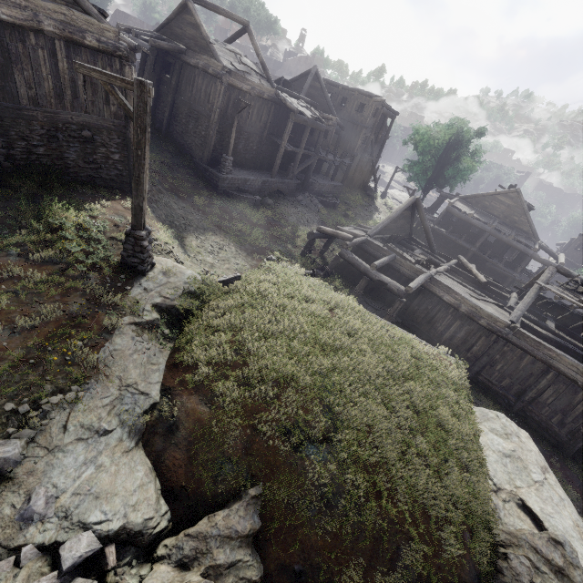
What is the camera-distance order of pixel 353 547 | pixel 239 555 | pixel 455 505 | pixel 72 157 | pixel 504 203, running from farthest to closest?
1. pixel 504 203
2. pixel 72 157
3. pixel 455 505
4. pixel 353 547
5. pixel 239 555

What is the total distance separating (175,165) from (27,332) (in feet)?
58.0

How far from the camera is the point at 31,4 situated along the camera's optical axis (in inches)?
337

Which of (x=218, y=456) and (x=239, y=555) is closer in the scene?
(x=239, y=555)

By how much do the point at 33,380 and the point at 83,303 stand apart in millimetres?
2095

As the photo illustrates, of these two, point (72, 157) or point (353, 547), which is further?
point (72, 157)

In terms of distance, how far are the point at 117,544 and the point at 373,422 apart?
506cm

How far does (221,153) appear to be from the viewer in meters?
21.8

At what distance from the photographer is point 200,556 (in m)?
4.50

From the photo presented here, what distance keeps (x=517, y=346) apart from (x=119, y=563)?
1720cm

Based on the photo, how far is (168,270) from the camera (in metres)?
9.25

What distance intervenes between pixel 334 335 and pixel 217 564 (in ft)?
17.2

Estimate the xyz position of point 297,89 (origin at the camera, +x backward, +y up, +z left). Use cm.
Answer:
(-2880, 1993, -58)

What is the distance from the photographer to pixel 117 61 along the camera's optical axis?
10547 millimetres

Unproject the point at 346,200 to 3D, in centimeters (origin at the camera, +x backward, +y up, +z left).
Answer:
(-3222, 1002, -609)

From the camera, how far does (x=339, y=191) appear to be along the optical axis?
3138cm

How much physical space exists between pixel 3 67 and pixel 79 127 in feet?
7.51

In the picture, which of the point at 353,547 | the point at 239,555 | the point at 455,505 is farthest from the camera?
the point at 455,505

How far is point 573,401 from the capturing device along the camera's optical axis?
44.3 feet

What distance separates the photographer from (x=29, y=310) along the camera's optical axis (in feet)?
20.8

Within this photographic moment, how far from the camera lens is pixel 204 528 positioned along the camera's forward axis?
4.70 metres

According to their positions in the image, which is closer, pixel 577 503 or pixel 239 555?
pixel 239 555

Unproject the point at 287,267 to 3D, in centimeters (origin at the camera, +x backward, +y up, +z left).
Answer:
(-1132, 94, 16)
